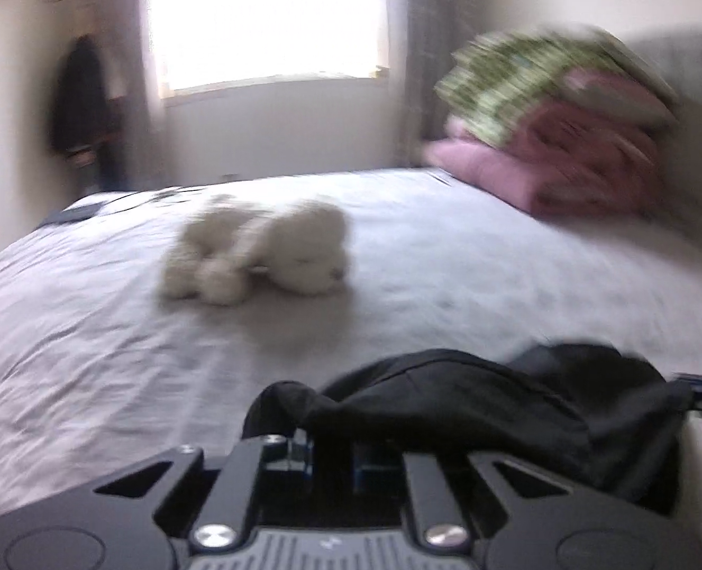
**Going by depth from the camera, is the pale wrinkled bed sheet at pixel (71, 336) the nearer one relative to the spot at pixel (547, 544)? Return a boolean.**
False

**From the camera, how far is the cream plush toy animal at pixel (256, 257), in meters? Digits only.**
0.48

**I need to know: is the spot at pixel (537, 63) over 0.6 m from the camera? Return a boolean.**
True

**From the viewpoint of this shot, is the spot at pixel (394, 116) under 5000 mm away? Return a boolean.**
True

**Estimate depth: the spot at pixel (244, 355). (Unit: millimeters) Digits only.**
385

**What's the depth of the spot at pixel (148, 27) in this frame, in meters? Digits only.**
1.83

